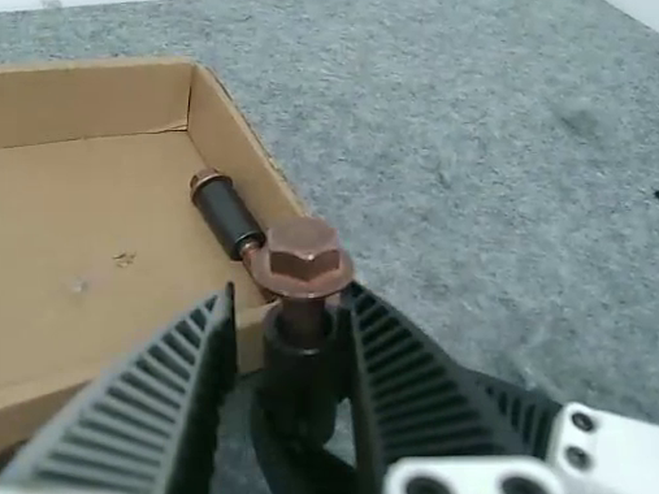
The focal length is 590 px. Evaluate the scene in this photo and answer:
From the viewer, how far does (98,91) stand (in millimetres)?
264

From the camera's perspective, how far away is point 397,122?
14.02 inches

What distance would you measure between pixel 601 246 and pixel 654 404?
9.3 cm

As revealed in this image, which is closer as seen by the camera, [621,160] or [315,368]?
[315,368]

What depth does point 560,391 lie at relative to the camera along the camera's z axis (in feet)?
0.803

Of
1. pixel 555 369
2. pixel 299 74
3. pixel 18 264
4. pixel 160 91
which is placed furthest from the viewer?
pixel 299 74

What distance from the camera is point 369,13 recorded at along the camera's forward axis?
1.480 ft

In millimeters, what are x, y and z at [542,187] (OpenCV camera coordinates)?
(123, -34, 343)

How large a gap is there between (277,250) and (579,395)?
18.6 centimetres

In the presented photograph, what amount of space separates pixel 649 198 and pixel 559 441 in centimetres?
28.8

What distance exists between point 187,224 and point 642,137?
32.3 cm

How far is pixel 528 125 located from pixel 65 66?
0.922 feet

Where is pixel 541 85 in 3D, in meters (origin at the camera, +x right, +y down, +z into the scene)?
(0.154, -0.118, 0.431)

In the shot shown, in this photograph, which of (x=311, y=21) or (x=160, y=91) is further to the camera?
(x=311, y=21)

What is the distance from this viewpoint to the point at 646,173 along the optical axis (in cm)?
37.9

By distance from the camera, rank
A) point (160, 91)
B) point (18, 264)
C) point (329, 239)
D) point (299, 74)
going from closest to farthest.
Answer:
point (329, 239), point (18, 264), point (160, 91), point (299, 74)

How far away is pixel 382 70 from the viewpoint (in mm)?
396

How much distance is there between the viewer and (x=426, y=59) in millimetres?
421

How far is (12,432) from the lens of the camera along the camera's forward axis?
0.545 ft

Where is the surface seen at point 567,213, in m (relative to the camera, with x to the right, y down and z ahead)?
(0.131, -0.018, 0.330)

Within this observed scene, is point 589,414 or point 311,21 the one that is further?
point 311,21

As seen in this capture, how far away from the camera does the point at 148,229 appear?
0.252 metres

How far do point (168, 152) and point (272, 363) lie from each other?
192mm
